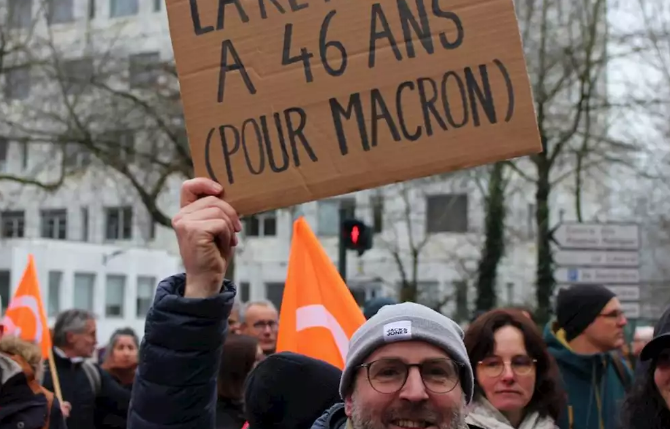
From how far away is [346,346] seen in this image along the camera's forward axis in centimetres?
526

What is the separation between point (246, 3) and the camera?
9.31 ft

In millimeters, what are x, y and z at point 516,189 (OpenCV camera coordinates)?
(4152, -581, 25339)

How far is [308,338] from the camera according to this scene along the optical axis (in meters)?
5.36

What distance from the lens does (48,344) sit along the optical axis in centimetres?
784

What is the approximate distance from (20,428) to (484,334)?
189 centimetres

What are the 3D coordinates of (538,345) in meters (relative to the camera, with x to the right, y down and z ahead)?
(0.87, 0.55, 4.71)

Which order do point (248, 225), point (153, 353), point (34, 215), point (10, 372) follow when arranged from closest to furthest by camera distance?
point (153, 353) → point (10, 372) → point (248, 225) → point (34, 215)

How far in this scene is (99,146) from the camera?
24.5m

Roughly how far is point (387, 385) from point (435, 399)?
123 millimetres

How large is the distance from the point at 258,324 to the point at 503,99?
17.9 ft

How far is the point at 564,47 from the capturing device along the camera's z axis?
2227 centimetres

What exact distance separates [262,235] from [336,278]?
46.4m

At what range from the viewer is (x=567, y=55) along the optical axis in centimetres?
2241

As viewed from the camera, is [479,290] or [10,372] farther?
[479,290]

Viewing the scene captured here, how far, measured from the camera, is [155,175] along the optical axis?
2947 centimetres

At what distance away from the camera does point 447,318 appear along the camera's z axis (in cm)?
299

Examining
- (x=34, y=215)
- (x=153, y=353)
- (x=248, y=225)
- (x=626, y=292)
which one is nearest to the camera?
(x=153, y=353)

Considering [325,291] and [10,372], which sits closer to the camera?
[10,372]

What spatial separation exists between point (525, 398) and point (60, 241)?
39.3 meters

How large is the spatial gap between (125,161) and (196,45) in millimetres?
20601

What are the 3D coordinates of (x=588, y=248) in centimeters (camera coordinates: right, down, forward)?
(342, 46, 1492)

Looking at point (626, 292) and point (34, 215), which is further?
point (34, 215)
